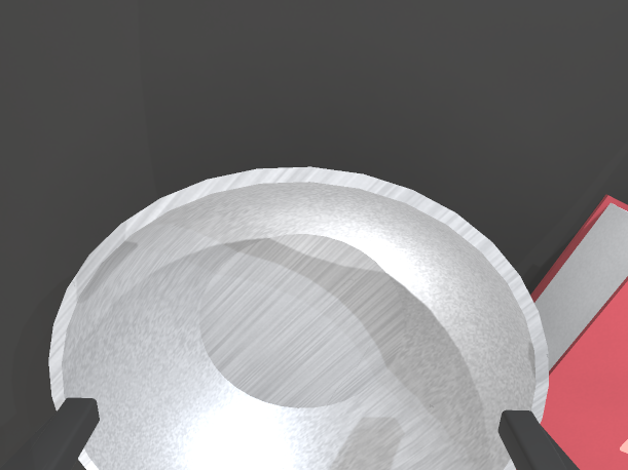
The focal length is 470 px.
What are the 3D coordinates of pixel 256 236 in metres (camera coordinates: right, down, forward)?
(-0.016, 0.000, 0.132)

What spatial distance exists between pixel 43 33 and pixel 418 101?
9.7cm

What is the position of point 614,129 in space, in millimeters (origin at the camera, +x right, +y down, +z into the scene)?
(80, -28, 127)

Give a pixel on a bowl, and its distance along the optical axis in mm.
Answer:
(298, 338), 147 mm

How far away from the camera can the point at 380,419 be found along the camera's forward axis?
0.498 ft

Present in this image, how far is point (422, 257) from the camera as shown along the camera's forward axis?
0.126 metres

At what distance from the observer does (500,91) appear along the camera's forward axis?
0.405 feet

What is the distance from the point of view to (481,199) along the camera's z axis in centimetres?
13.5

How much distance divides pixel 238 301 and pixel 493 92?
0.301 ft

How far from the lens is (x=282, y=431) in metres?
0.156

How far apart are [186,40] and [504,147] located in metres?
0.088

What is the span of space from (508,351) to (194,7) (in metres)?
0.116

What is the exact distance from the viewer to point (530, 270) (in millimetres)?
143

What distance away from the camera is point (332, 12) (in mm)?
116

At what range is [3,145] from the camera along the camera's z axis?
12.8 centimetres
